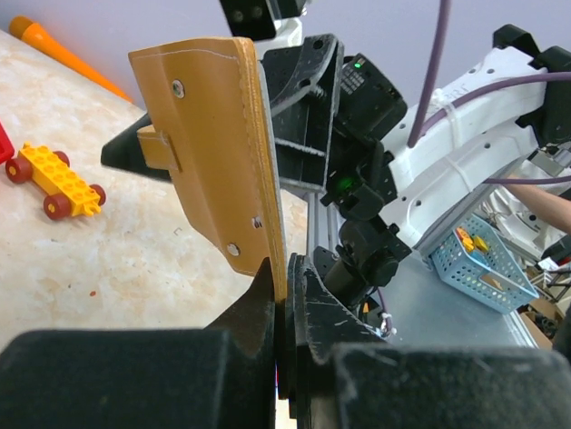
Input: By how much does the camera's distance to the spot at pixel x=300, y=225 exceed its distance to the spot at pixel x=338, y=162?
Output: 33.6 centimeters
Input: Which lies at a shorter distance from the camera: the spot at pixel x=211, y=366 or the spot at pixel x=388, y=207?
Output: the spot at pixel x=211, y=366
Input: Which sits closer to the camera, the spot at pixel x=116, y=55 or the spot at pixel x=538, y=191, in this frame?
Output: the spot at pixel x=116, y=55
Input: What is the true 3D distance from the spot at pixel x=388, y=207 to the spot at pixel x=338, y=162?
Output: 14.4 centimeters
